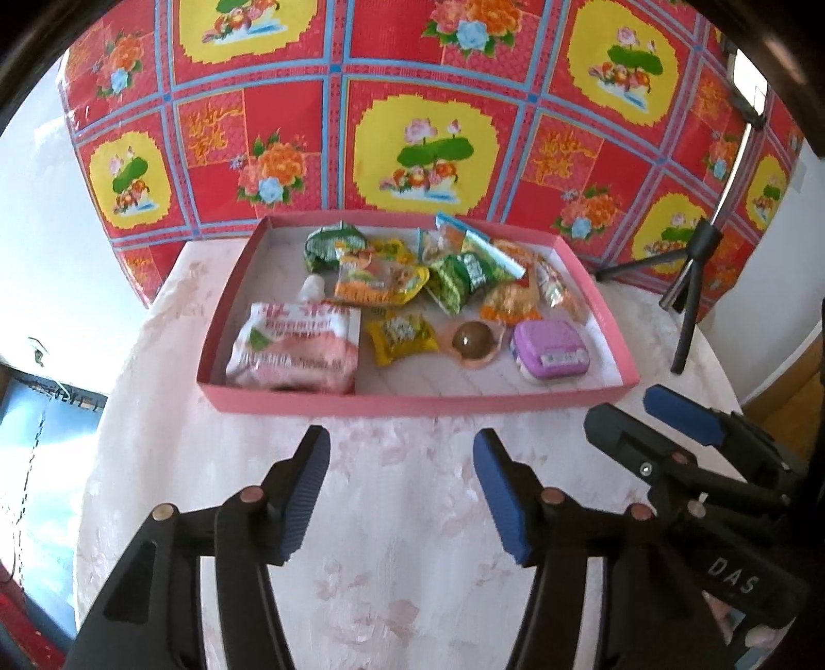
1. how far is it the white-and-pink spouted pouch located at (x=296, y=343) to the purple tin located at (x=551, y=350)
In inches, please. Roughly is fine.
That's roughly 6 inches.
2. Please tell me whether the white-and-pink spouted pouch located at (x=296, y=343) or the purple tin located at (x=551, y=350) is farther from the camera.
The purple tin is further away.
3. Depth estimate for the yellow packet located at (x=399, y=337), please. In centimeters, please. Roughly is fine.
Looks like 19 centimeters.
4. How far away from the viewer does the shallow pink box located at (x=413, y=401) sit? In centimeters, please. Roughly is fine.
Depth: 16 centimeters.
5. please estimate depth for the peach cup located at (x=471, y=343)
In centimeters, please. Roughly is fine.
The camera is 20 centimeters from the peach cup located at (x=471, y=343).
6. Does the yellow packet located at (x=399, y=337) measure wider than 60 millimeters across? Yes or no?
No.
